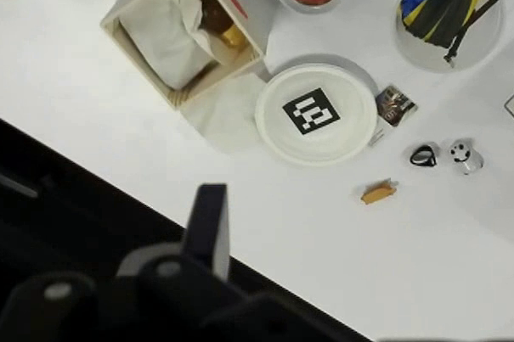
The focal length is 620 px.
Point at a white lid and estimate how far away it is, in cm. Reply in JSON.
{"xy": [314, 103], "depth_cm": 78.8}
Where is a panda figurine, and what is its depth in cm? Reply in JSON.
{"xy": [465, 156], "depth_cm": 81.4}
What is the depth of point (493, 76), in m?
0.755
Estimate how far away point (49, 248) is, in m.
2.086
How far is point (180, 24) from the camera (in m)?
0.710
